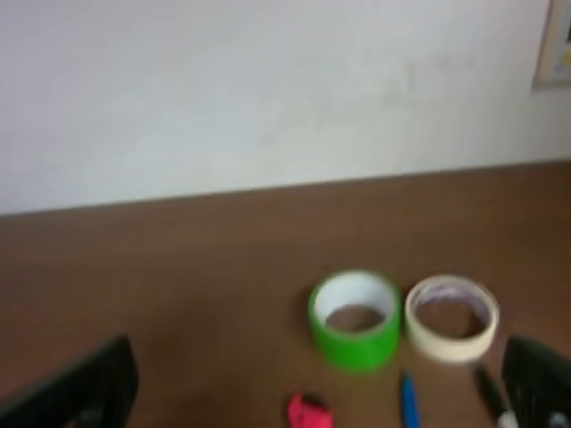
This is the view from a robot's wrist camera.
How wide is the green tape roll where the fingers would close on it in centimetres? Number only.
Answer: 8.3
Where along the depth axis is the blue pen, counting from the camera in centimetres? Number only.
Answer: 34.4
